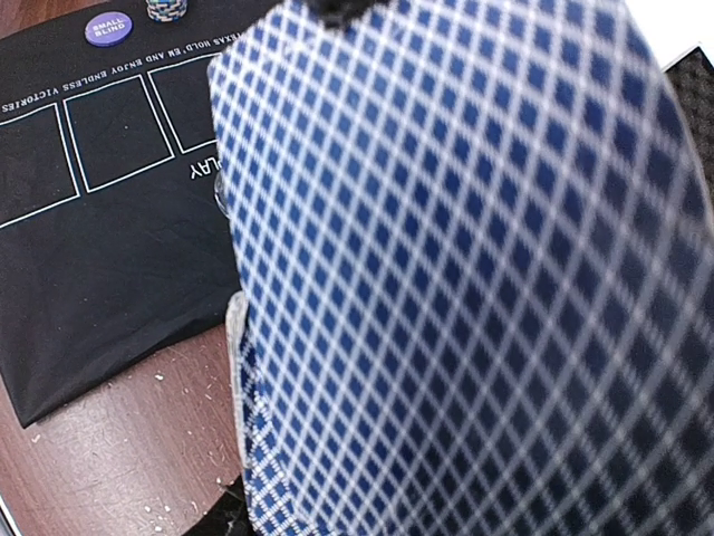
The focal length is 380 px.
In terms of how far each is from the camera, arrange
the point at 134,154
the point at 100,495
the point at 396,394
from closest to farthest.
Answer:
the point at 396,394 → the point at 100,495 → the point at 134,154

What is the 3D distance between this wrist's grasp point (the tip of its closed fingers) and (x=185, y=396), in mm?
166

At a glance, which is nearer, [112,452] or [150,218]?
[112,452]

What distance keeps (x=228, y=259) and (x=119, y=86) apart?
183 millimetres

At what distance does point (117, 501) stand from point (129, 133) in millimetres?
259

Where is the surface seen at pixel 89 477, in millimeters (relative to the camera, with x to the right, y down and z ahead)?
(-171, 133, 169)

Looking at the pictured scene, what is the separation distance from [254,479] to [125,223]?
22.3 cm

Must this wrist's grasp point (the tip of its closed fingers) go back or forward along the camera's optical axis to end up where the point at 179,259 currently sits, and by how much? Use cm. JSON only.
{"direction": "forward", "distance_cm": 13.5}

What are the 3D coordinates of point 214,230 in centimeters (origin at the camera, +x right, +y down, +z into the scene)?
(-10.0, -2.3, 24.3)

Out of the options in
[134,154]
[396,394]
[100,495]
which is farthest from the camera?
[134,154]

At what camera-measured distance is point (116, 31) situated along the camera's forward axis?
10.03 inches

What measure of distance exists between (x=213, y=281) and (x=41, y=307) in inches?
4.68

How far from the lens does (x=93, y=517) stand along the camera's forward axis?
16.0 cm

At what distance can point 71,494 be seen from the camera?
6.30 inches

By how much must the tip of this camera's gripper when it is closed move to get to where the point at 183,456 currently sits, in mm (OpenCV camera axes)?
(-113, 64, 106)

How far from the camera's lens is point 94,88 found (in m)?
0.235

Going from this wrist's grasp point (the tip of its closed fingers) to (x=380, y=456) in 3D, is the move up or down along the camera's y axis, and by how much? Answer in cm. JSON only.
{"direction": "up", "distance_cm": 2.8}

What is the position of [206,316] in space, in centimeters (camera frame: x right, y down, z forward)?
(-9.5, 3.1, 21.7)

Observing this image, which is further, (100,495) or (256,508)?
(100,495)

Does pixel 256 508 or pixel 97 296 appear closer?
pixel 256 508

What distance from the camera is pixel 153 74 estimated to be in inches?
10.28

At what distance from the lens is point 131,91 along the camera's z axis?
24.9 cm

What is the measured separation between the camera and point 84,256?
20.1 cm

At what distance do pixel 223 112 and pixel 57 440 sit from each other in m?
0.247

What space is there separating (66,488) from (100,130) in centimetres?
25.5

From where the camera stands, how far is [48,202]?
7.75 inches

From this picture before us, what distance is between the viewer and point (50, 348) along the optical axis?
17.3 cm
